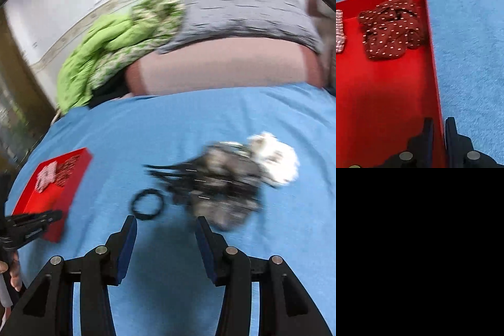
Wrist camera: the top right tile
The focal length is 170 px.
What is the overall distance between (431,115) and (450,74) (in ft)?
0.154

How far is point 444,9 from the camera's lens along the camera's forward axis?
0.216m

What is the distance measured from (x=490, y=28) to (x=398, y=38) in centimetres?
11.4

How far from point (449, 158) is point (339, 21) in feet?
0.653

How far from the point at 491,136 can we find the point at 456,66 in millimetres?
78

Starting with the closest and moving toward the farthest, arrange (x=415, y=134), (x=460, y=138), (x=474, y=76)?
(x=460, y=138), (x=415, y=134), (x=474, y=76)

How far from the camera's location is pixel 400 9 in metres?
0.176

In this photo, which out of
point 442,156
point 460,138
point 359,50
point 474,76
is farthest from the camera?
point 359,50

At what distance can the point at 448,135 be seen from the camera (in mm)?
96

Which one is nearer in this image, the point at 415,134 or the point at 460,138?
the point at 460,138

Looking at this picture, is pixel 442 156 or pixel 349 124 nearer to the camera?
pixel 442 156

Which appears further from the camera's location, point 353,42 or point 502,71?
point 353,42

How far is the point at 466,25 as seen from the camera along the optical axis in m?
0.196

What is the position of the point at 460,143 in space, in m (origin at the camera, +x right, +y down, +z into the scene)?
(0.022, 0.034, 0.088)

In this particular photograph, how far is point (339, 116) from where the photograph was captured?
15.6cm

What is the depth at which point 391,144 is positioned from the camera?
0.139 m

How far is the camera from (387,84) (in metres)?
0.165

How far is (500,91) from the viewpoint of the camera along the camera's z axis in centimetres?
14.8

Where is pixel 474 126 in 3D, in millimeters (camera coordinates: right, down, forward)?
(46, 37, 137)

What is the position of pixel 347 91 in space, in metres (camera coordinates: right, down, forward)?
(-0.078, 0.008, 0.168)

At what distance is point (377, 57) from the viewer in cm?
17.2

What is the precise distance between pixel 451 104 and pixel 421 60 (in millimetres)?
55
